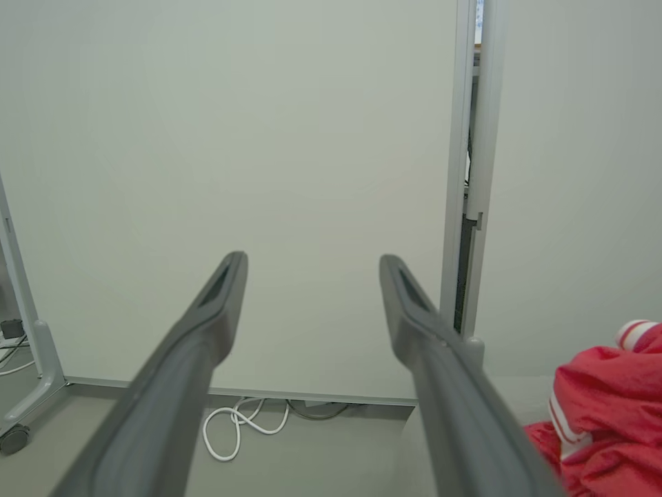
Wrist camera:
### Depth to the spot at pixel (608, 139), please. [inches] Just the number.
22.2

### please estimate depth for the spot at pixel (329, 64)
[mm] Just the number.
574

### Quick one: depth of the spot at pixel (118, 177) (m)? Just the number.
0.668

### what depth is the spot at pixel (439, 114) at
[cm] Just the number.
58.3

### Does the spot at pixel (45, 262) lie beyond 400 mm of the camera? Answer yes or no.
Yes

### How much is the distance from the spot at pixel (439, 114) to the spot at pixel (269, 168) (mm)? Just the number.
318

